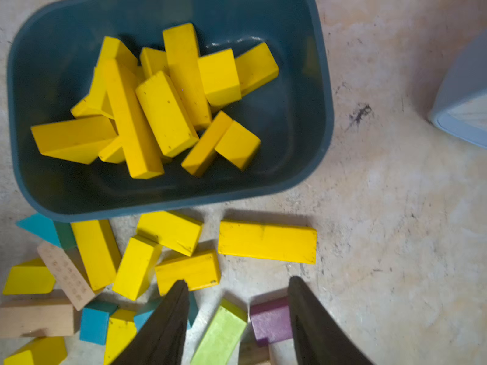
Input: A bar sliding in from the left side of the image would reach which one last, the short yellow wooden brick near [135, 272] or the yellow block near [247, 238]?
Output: the yellow block
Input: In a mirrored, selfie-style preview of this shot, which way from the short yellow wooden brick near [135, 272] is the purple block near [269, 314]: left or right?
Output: left
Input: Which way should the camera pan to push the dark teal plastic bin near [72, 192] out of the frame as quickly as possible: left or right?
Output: right
